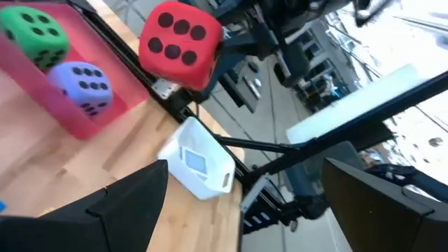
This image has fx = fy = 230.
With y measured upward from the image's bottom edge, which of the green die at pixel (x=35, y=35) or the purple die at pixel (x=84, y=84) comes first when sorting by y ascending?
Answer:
the purple die
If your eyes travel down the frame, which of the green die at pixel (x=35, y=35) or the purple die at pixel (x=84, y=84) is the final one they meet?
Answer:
the purple die
